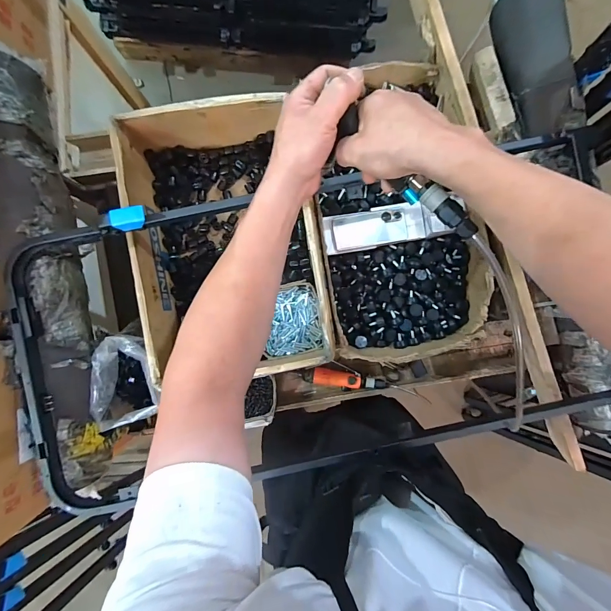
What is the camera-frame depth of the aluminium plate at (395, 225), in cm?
71.9
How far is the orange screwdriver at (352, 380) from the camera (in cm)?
81.3
